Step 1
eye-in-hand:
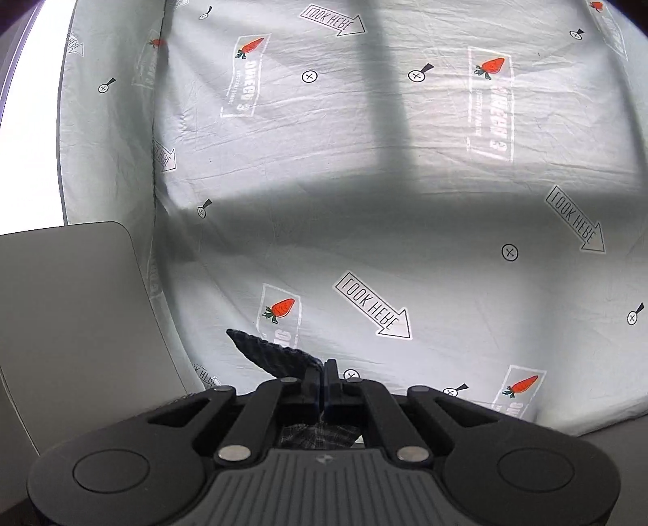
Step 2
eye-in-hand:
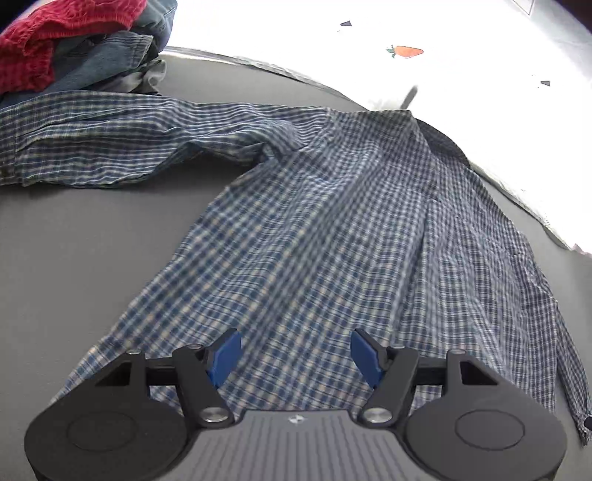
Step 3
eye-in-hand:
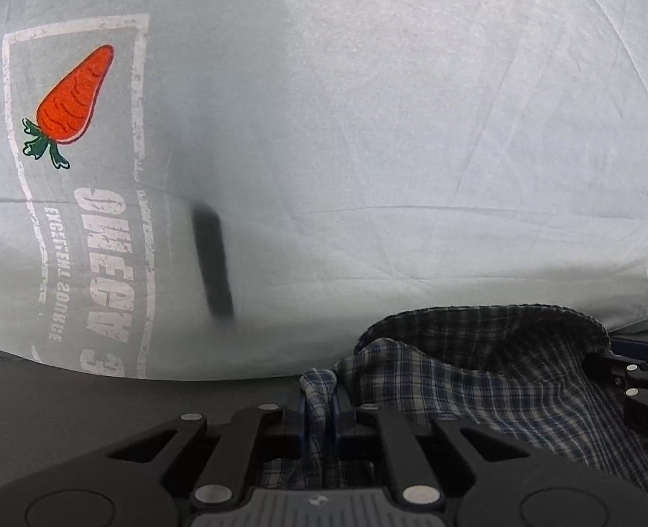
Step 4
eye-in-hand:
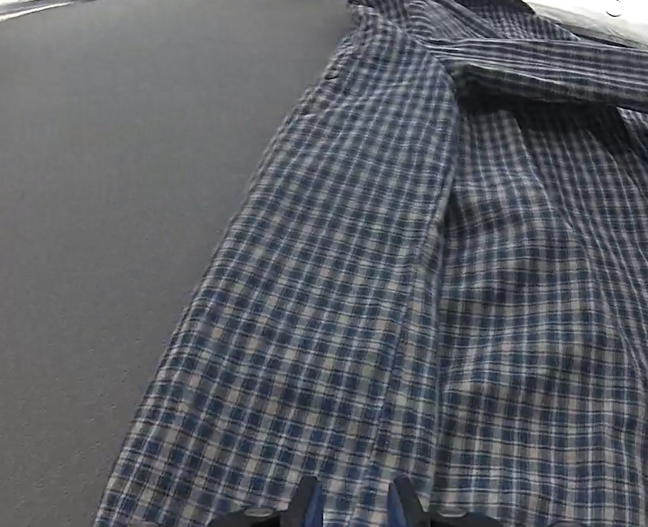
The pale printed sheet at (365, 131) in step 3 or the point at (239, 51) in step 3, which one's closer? The point at (239, 51) in step 3 is nearer the lens.
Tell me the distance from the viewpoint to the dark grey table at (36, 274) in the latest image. Roughly 0.257 m.
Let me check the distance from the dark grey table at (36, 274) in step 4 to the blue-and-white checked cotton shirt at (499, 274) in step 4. Roughly 0.235 m in a straight line.
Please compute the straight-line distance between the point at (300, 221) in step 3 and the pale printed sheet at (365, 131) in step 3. About 0.052 m, straight-line.
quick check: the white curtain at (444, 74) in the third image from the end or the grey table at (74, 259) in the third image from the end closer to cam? Closer: the grey table
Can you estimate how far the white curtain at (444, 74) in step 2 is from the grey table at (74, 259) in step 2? 0.621 m or so.
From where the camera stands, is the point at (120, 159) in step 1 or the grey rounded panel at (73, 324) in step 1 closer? The grey rounded panel at (73, 324) in step 1 is the nearer one.
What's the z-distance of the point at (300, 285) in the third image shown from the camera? It's 0.188 m away.
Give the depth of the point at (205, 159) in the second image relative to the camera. 0.291 m from the camera.
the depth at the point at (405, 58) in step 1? The camera is 0.406 m from the point at (405, 58) in step 1.
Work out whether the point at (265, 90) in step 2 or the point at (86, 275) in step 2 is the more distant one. The farther one is the point at (265, 90) in step 2.
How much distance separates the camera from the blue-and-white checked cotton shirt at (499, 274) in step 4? The depth is 0.241 m.
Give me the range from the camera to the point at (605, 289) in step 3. It's 0.210 m away.
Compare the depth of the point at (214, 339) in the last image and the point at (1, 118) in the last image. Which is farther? The point at (1, 118) in the last image is further.
